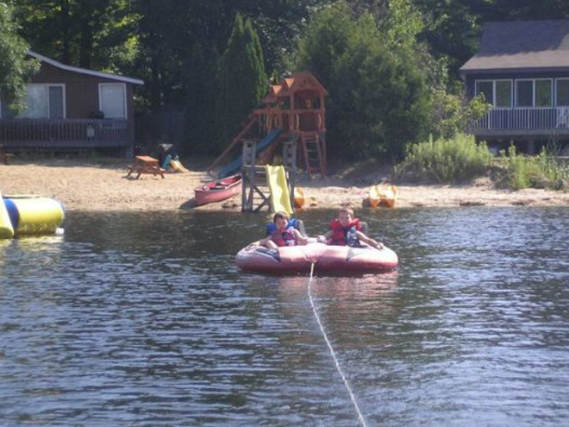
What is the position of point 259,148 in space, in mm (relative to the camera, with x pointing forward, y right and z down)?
(42380, -832, -2116)

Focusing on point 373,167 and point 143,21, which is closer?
point 373,167

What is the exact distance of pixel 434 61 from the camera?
5279 centimetres

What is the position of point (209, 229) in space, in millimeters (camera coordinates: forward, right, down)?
(32171, -1852, 385)

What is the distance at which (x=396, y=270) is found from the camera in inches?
968

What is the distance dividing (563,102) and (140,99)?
709 inches

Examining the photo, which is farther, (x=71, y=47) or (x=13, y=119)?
(x=71, y=47)

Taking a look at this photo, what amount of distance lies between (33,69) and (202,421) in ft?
111

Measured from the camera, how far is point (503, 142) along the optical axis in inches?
1923

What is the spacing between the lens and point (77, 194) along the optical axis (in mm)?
39297

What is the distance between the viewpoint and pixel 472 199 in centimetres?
3883

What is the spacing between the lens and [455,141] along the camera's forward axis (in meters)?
42.1

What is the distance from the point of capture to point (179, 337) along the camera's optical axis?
18044 mm

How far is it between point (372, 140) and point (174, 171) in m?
6.81

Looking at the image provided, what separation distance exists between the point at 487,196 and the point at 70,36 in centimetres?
2229

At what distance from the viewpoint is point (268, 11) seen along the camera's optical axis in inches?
2069

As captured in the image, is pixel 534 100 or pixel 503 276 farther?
pixel 534 100

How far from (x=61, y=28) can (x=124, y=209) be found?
18300mm

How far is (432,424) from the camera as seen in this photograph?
13.5 m

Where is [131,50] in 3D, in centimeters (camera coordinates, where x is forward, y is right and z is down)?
(5720, -676, -719)

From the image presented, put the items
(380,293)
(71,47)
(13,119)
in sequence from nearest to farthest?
1. (380,293)
2. (13,119)
3. (71,47)

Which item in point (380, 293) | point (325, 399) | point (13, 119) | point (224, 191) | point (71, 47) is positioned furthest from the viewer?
point (71, 47)

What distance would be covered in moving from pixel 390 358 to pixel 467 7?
4395 cm
